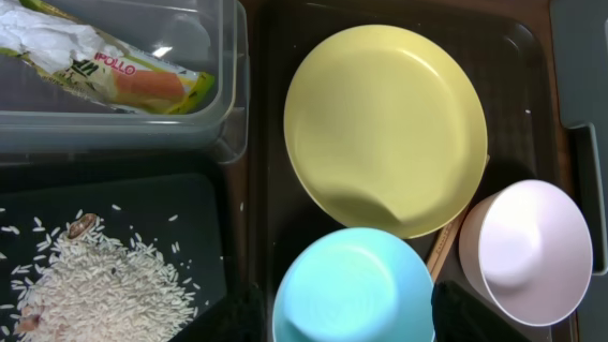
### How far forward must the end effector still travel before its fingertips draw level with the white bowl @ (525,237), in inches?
About 8.1 in

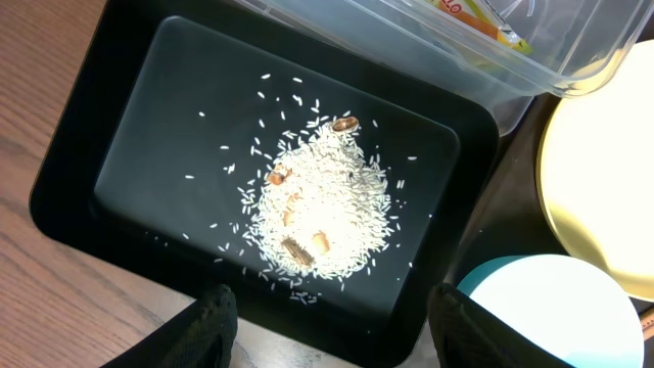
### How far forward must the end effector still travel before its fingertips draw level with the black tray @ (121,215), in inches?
About 5.8 in

